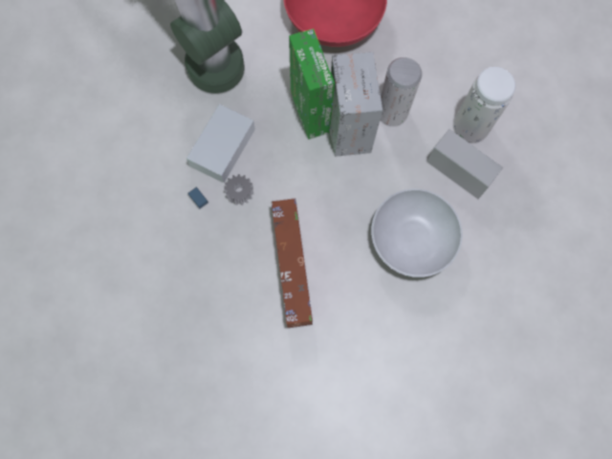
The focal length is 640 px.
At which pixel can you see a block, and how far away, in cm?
[221, 143], 100.8 cm

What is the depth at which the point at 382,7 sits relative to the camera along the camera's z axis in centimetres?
107.1

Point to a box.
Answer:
[311,83]

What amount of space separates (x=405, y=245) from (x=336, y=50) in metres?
0.365

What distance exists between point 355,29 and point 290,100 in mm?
176

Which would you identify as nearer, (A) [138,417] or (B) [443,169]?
(A) [138,417]

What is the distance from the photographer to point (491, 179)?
967 mm

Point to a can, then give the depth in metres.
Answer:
(400, 90), 0.938 metres

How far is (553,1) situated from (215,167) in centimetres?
68.0

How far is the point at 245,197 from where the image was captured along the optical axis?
99.7 centimetres

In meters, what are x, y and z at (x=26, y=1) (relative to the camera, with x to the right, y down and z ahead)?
(-0.478, -0.391, 1.116)

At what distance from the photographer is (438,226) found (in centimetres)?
100.1

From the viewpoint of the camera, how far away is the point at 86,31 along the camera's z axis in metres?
1.101

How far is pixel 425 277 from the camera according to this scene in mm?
987

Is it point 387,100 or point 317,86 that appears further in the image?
point 387,100

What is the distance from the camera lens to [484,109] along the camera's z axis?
0.936 meters

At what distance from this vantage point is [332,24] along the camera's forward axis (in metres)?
1.106

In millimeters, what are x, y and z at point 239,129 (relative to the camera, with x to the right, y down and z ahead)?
(-105, -158, 1015)

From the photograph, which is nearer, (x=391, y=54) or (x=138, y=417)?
(x=138, y=417)

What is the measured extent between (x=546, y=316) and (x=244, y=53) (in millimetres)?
660
